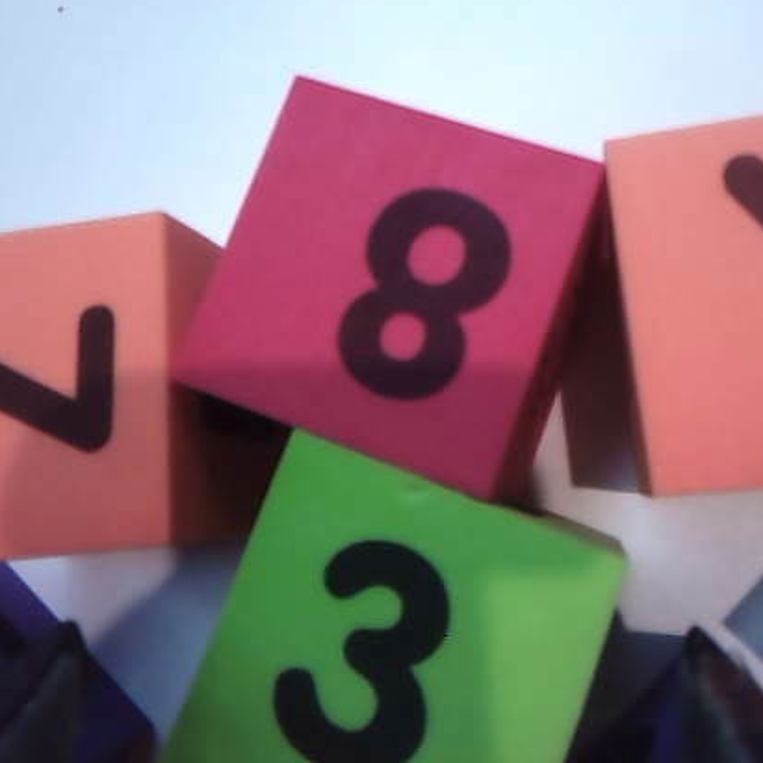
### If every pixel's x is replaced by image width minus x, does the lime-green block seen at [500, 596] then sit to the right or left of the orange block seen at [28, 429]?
left

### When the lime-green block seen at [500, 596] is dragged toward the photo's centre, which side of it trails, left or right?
right

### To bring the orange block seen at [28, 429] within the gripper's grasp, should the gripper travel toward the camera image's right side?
no

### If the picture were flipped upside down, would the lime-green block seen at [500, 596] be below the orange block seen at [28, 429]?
no

